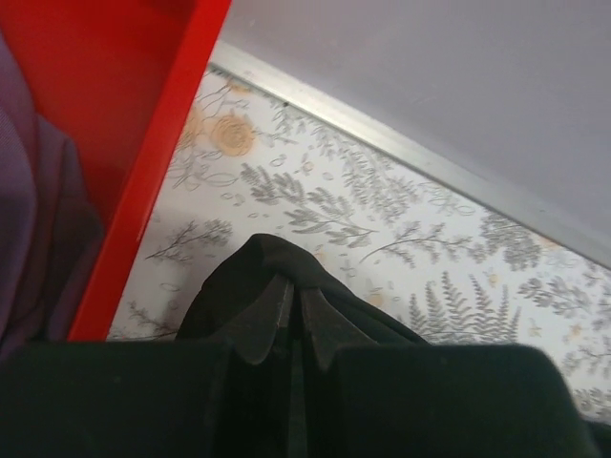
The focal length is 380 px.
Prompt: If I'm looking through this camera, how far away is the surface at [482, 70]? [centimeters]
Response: About 21 cm

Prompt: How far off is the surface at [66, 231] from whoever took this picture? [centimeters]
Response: About 19 cm

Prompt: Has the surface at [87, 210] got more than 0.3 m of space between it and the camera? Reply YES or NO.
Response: NO

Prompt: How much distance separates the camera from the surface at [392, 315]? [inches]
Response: About 12 in

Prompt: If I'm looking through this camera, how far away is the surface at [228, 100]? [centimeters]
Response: About 25 cm

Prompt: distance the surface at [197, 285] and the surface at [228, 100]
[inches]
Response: About 5 in

